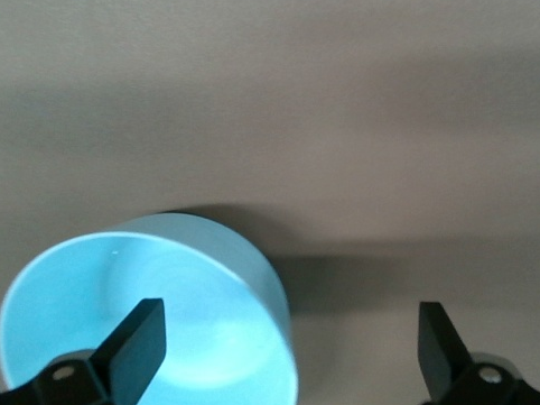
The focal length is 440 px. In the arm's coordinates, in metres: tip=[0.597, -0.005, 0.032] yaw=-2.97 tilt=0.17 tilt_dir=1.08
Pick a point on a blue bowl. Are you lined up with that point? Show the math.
Blue bowl: pixel (188, 321)
Where the gripper would land: (307, 265)
Error right in the picture ≈ -0.059 m
Error up in the picture ≈ -0.032 m
Picture right, in the arm's axes = (cos(yaw), sin(yaw)) = (cos(-2.97), sin(-2.97)) = (-0.985, -0.171)
Picture up, in the arm's axes = (-sin(yaw), cos(yaw)) = (0.171, -0.985)
Move = error right × picture right + error up × picture up = -0.059 × (-0.985, -0.171) + (-0.032) × (0.171, -0.985) = (0.053, 0.042) m
New position = tip + move = (0.597, -0.005) + (0.053, 0.042) = (0.650, 0.037) m
Distance to move = √(0.053² + 0.042²) = 0.068 m
Lined up (within 0.02 m)? 0.068 ≥ 0.02, so no
